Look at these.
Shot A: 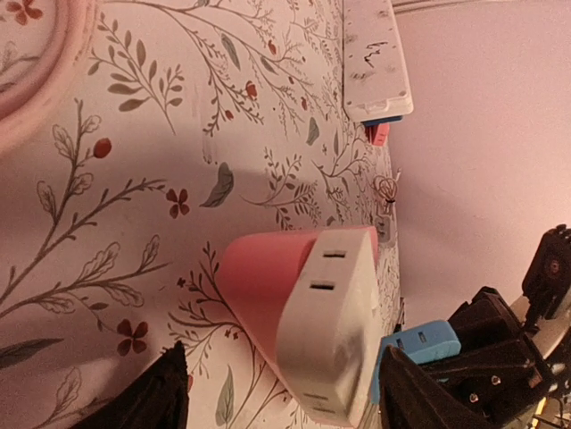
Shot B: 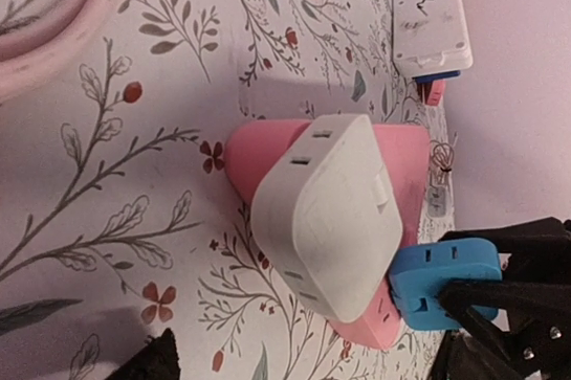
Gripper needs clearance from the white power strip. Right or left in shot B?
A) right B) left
B)
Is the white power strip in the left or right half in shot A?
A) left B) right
B)
